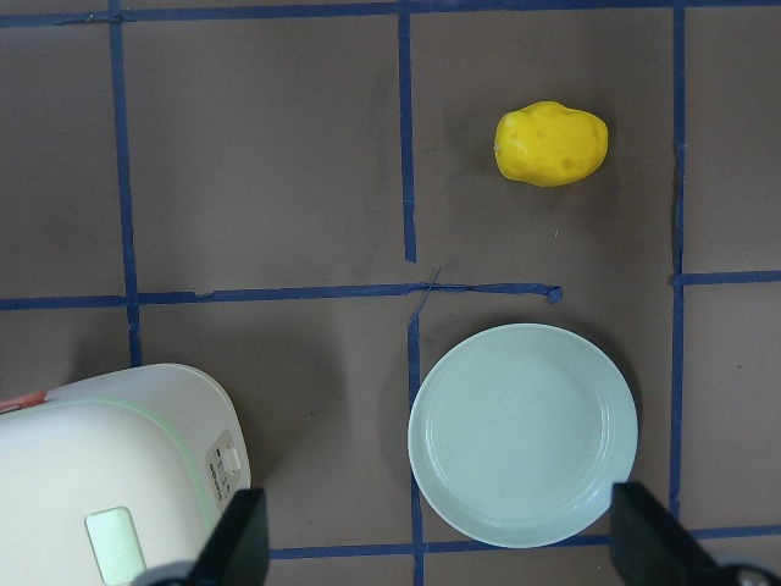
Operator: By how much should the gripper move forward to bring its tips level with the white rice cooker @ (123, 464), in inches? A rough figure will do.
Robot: 6in
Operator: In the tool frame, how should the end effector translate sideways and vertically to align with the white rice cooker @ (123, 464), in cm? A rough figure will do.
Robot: left by 17cm; down by 5cm
